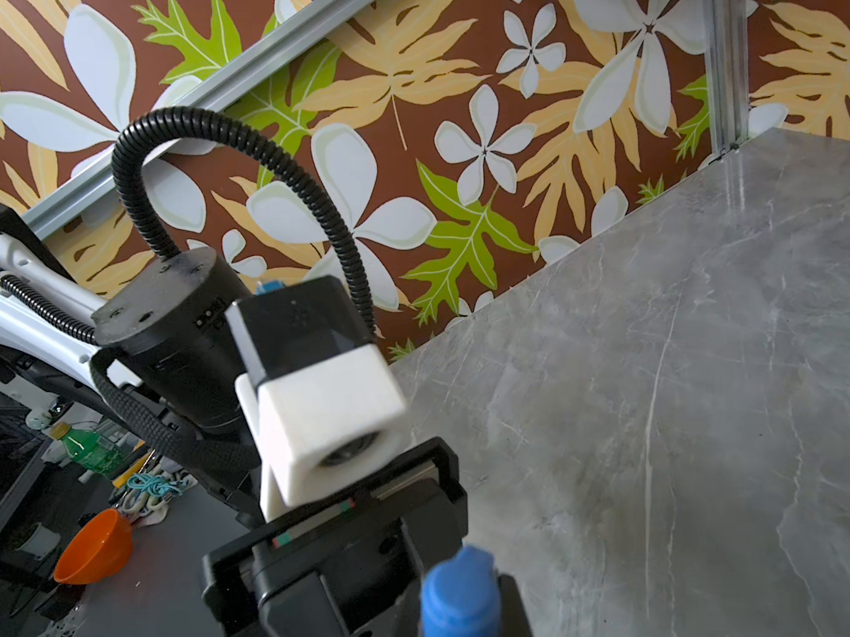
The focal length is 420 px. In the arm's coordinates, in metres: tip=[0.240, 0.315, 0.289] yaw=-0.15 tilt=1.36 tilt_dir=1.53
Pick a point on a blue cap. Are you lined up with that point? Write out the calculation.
Blue cap: pixel (458, 599)
Going straight down, the gripper lands: below the image
Gap right in the image: about 0.016 m
Gap up in the image: about -0.011 m (as if seen from straight overhead; perspective puts the point's pixel above the landing spot)
Image right, in the arm's axes = (cos(yaw), sin(yaw)) = (cos(-0.15), sin(-0.15)) = (0.989, -0.149)
Image up, in the arm's axes = (-sin(yaw), cos(yaw)) = (0.149, 0.989)
Move = gap right * image right + gap up * image up = 0.016 * (0.989, -0.149) + (-0.011) * (0.149, 0.989) = (0.014, -0.013) m
New position = tip + move = (0.240, 0.315) + (0.014, -0.013) = (0.254, 0.302) m
Distance to move = sqrt(0.014^2 + (-0.013)^2) = 0.019 m
Lined up (within 0.02 m)? 0.019 < 0.02, so yes
